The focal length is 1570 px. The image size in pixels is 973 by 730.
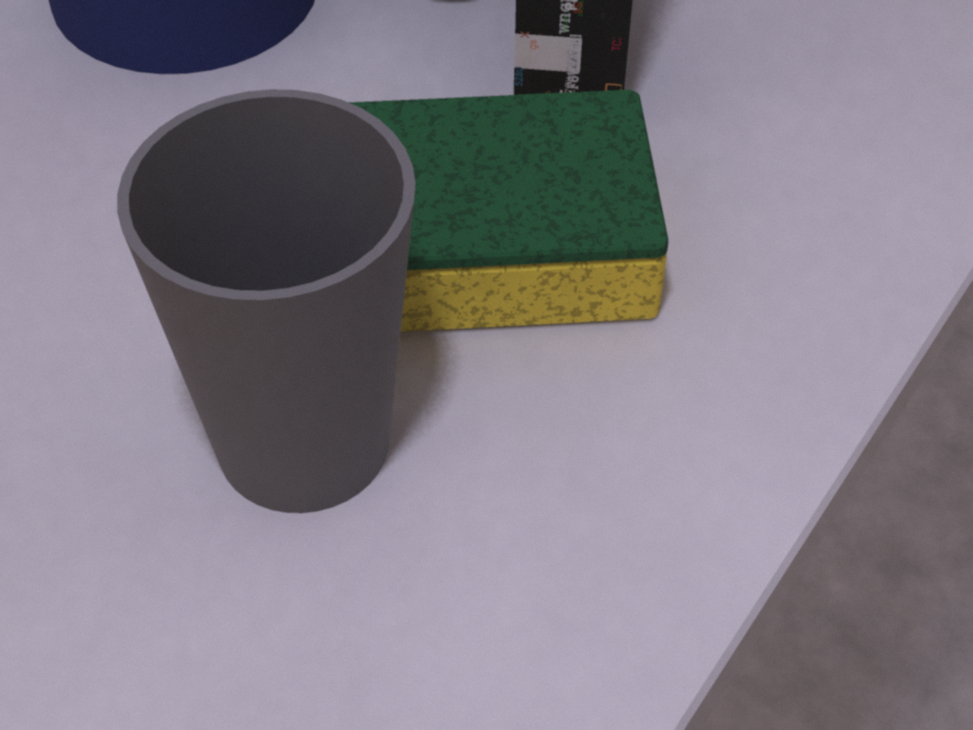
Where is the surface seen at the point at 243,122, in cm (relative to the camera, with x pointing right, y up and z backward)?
(-6.6, 6.6, -43.0)

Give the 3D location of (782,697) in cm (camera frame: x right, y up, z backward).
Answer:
(27.2, -30.4, -144.3)

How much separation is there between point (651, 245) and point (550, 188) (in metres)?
0.040

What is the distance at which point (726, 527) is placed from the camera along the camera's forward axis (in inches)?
18.51

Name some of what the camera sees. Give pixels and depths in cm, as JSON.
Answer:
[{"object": "sponge", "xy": [529, 209], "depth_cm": 50.2}]

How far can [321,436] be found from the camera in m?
0.438

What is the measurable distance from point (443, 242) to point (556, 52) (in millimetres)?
98

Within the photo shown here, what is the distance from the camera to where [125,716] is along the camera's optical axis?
16.95 inches

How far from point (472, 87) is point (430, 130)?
74 mm

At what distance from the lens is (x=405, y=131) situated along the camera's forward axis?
1.721 ft

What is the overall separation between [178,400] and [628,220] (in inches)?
6.05

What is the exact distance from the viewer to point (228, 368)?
40.8 cm

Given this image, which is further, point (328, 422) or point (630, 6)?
point (630, 6)

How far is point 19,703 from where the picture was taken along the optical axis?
0.433 metres

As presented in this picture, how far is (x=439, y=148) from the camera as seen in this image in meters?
0.520

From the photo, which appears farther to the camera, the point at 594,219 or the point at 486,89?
the point at 486,89

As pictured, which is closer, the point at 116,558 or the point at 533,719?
the point at 533,719

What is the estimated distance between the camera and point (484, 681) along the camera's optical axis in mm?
438
